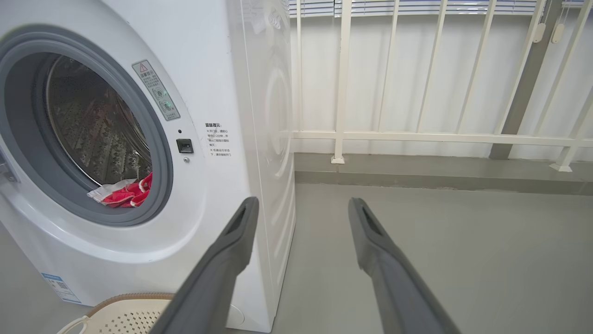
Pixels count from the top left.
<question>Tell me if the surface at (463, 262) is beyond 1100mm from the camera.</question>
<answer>nope</answer>
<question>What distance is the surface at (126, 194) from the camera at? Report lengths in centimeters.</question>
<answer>47.8cm</answer>
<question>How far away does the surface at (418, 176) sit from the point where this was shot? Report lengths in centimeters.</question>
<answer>106.9cm</answer>
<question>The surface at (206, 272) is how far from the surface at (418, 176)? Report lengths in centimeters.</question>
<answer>117.9cm</answer>
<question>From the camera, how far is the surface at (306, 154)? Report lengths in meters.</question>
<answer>1.285m</answer>
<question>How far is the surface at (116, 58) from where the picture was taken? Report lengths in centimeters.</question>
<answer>29.8cm</answer>
